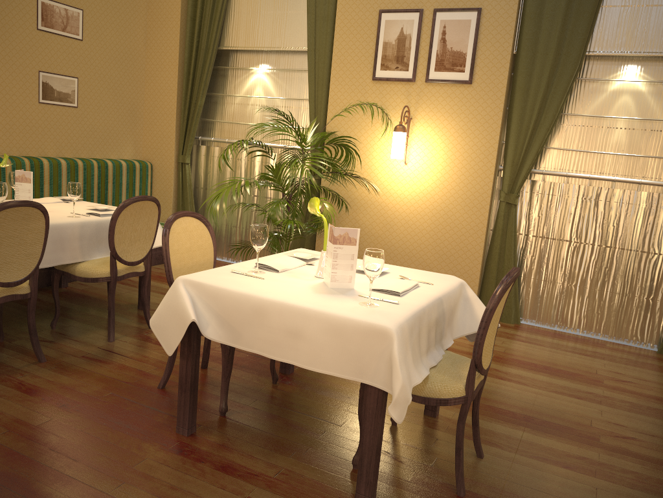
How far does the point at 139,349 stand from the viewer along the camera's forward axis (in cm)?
364

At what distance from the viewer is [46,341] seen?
3636 millimetres

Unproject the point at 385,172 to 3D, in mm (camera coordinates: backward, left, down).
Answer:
(-5355, -504, -716)

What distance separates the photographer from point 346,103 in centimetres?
545

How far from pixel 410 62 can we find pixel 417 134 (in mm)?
636

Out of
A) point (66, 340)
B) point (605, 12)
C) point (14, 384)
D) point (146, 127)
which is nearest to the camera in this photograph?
point (14, 384)

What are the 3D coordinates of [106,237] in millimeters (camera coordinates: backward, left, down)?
(-3920, 1536, -77)

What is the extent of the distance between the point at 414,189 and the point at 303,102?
61.7 inches

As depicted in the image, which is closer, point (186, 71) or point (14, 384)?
point (14, 384)

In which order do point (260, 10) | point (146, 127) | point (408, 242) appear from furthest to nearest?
1. point (146, 127)
2. point (260, 10)
3. point (408, 242)

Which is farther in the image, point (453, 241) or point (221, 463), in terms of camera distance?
point (453, 241)

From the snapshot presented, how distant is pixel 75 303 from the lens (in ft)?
14.6

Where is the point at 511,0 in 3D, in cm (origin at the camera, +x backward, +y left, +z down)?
(-470, -147, -203)

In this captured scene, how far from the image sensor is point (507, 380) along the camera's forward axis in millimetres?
3713

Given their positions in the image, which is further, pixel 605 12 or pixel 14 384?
pixel 605 12

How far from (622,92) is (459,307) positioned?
286 centimetres

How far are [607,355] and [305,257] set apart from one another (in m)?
2.74

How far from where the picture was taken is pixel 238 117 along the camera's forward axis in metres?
6.28

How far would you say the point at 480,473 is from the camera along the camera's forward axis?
258 centimetres

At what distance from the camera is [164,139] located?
6.48 metres

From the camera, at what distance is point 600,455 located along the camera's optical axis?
9.33ft

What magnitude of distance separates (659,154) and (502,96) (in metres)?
1.31

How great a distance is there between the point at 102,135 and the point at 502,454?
514 centimetres
